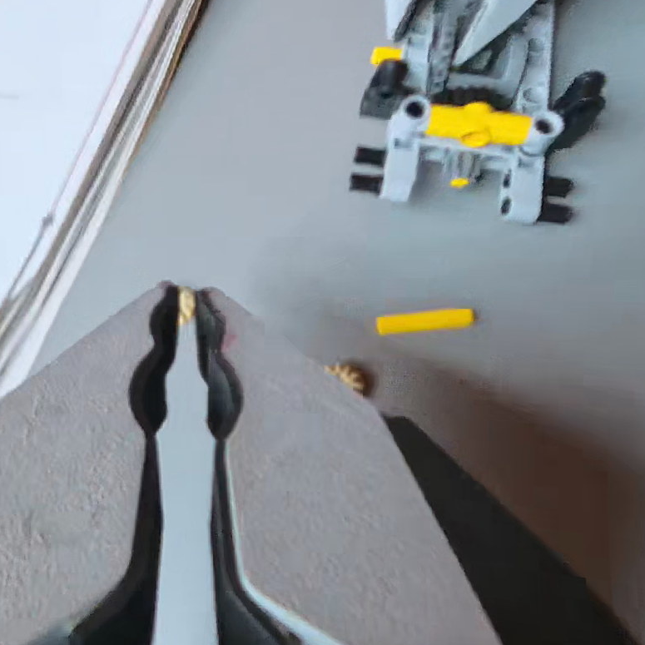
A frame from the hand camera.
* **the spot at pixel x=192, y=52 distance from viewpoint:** 23.0 cm.
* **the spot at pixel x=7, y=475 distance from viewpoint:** 7.8 cm.
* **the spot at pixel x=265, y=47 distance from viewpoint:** 22.7 cm.
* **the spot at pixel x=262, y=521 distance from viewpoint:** 7.8 cm.
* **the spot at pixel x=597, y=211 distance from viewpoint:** 19.5 cm.
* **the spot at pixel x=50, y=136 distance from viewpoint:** 21.4 cm.
